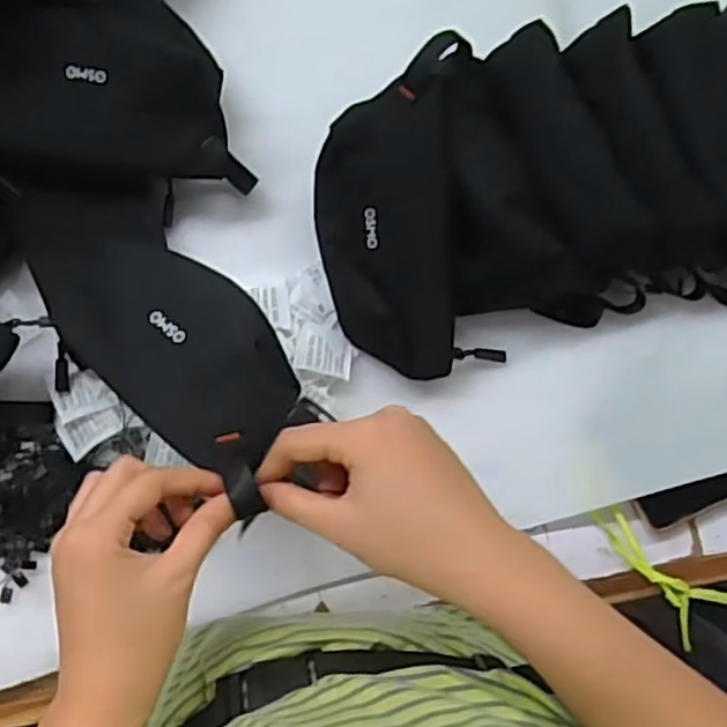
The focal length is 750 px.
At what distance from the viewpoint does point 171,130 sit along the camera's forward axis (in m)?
0.520

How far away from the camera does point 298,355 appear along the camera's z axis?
20.68 inches

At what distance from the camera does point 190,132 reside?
0.520 meters

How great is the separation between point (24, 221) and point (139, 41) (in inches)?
5.84

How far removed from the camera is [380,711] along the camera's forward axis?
32.1 cm

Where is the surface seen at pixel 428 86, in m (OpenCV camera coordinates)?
(0.041, -0.174, 0.476)

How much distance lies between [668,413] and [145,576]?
36.8cm

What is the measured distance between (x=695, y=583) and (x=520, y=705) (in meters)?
0.237

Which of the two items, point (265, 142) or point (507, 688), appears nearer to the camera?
point (507, 688)

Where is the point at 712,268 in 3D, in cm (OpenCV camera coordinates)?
(24.6, -6.7, 53.9)

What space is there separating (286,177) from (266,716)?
1.229 feet

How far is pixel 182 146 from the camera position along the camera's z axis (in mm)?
520

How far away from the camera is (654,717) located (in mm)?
327

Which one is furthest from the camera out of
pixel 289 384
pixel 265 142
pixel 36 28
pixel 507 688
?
pixel 265 142

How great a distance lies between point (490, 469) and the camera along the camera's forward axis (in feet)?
1.779

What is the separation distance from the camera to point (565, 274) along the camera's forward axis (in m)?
0.507

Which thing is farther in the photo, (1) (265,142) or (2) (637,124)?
(1) (265,142)

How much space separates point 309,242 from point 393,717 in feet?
1.121

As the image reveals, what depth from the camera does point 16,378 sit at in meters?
0.519

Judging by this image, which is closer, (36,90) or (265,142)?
(36,90)

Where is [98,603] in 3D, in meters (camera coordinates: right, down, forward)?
(-0.119, 0.108, 0.335)

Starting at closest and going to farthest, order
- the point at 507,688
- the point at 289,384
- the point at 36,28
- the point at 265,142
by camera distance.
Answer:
1. the point at 507,688
2. the point at 289,384
3. the point at 36,28
4. the point at 265,142

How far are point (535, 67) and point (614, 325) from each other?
0.185m
